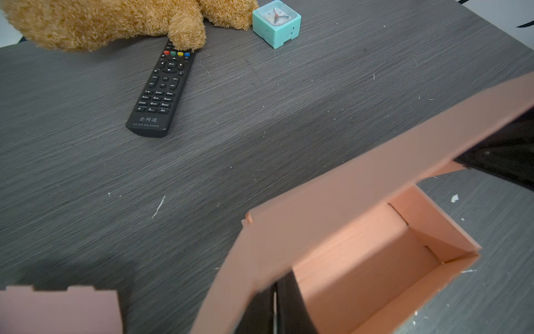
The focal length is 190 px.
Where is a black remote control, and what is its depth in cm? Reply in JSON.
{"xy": [156, 103], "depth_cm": 22.4}
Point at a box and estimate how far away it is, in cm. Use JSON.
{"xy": [373, 248], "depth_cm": 19.0}
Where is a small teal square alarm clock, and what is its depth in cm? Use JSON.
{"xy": [275, 20], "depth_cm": 29.6}
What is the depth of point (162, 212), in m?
0.196
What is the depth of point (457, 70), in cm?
31.7
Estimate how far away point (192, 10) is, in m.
0.272
